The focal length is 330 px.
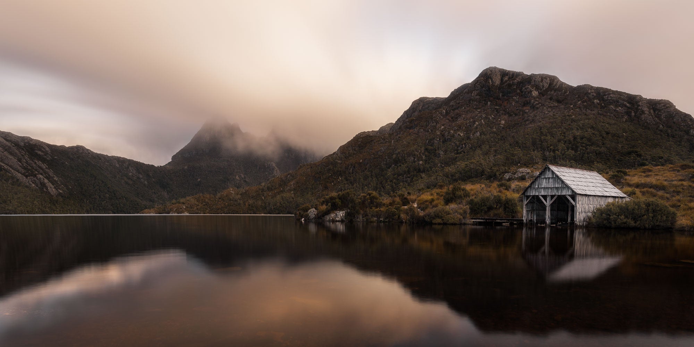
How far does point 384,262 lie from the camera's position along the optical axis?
2362 cm

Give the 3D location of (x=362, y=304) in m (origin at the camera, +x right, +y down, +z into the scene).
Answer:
(0.65, 5.53, 13.80)

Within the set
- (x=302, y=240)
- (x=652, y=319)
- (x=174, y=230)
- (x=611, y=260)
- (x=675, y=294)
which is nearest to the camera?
(x=652, y=319)

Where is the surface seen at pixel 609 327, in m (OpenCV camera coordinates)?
(8.50, 4.99, 10.62)

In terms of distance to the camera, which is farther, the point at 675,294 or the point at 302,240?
the point at 302,240

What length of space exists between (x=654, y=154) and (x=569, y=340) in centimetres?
9574

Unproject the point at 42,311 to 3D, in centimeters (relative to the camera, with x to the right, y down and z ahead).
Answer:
(-1188, 539, 1280)

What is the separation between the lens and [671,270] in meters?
19.0

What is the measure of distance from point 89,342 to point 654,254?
33.8m

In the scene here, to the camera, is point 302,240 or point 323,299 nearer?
point 323,299

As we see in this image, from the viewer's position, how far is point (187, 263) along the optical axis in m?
24.1

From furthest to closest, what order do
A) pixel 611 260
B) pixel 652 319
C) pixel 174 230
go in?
pixel 174 230 > pixel 611 260 > pixel 652 319

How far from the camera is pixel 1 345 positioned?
9.55 metres

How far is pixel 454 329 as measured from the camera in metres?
10.7

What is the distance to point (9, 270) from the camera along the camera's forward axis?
20.3 m

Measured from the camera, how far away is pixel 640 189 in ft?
185

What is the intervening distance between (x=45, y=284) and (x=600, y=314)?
83.8ft

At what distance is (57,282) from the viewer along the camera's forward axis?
17516 mm

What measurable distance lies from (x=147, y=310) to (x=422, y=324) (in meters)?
10.7

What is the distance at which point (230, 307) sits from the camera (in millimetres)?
13344

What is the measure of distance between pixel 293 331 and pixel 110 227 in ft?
236

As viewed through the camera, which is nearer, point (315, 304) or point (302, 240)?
point (315, 304)

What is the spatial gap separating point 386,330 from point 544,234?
38754 mm
